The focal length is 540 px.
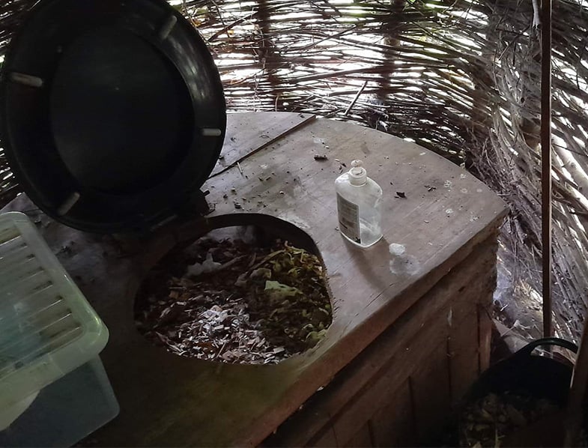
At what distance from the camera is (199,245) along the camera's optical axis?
1.13m

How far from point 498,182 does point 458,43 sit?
38 centimetres

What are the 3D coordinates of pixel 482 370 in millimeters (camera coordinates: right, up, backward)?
(409, -317, -1181)

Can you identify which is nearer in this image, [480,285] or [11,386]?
[11,386]

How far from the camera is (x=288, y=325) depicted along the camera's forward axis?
965 millimetres

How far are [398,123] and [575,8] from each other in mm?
689

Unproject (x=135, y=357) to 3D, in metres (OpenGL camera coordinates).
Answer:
(-0.23, -0.20, -0.80)

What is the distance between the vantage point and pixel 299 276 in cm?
105

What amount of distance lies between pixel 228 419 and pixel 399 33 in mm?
1084

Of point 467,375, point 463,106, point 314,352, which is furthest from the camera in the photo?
point 463,106

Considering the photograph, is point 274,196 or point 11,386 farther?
point 274,196

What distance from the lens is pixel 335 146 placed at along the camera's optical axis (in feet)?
3.77

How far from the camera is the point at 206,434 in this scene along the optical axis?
0.70 meters

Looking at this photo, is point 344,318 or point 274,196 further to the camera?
point 274,196

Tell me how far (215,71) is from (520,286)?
3.48ft

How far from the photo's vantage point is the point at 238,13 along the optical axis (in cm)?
154

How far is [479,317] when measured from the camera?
3.50 ft

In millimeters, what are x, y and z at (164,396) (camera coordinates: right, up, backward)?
(-176, -235, -742)

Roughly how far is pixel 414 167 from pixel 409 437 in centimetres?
52

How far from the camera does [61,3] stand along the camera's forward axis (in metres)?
0.77

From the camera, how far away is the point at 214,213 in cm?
103

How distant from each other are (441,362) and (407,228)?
28 centimetres

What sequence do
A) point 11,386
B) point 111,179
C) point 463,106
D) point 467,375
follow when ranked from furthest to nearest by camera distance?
point 463,106 > point 467,375 > point 111,179 > point 11,386
